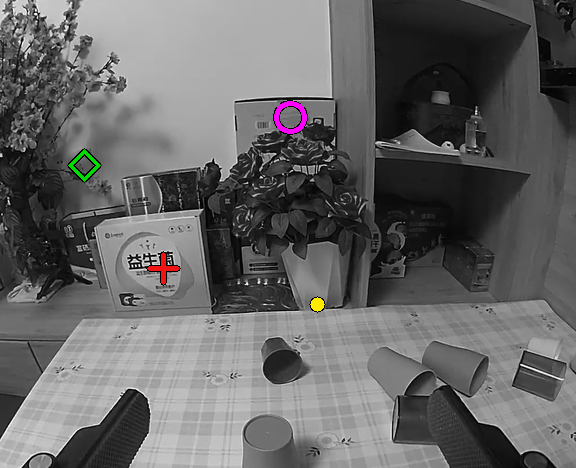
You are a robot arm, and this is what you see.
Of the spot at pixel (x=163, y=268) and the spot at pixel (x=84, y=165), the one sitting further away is the spot at pixel (x=84, y=165).
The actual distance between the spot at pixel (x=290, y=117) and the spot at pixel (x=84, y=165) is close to 0.685 m.
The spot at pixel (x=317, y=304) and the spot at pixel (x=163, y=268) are 0.384 m apart.
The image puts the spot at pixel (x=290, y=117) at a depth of 0.914 m.
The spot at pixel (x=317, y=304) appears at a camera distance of 0.795 m.
